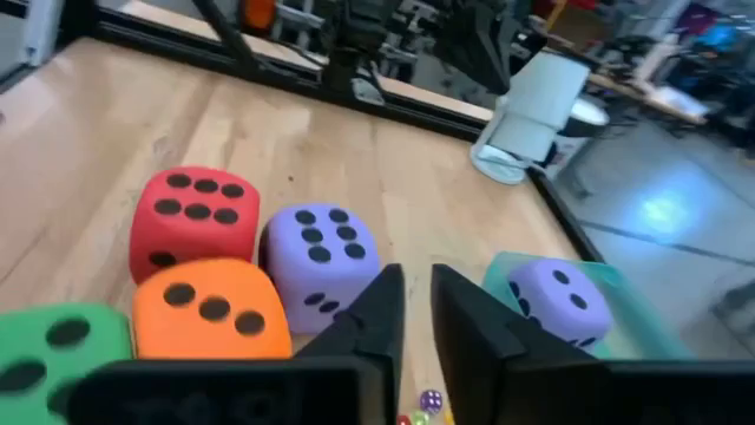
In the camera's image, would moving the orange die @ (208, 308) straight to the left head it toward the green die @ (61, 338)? Yes.
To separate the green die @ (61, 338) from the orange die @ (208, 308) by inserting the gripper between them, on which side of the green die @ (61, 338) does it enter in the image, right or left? Right.
